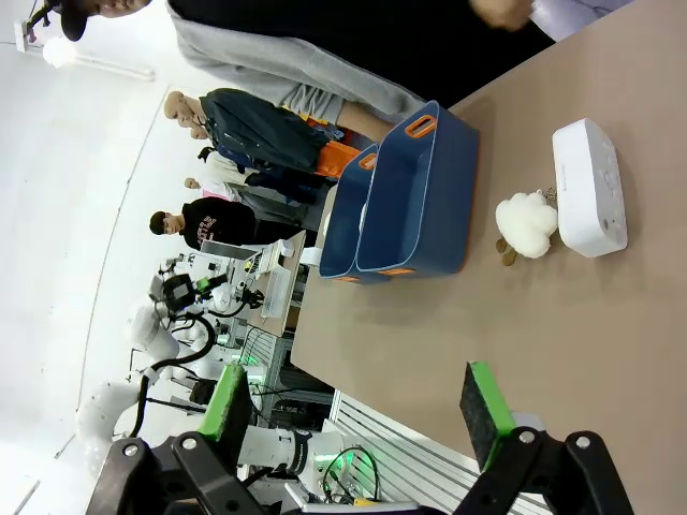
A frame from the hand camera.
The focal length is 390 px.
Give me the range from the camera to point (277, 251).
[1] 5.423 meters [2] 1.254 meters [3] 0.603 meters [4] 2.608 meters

[4]

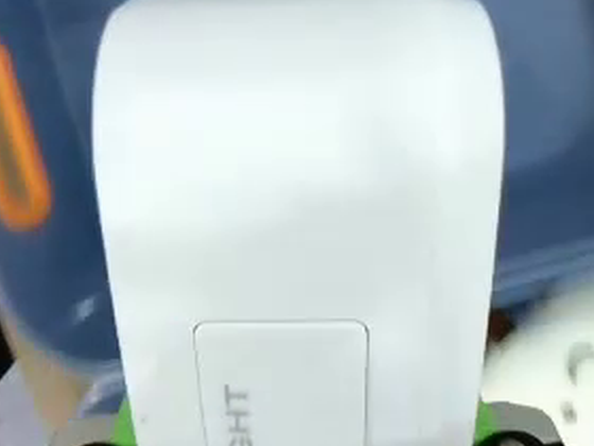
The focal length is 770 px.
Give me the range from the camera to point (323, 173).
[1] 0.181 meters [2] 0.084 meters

[2]

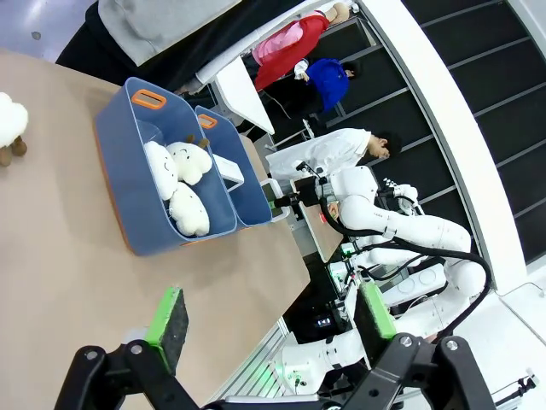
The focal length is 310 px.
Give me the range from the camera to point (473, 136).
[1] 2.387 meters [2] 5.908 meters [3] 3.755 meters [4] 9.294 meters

[3]

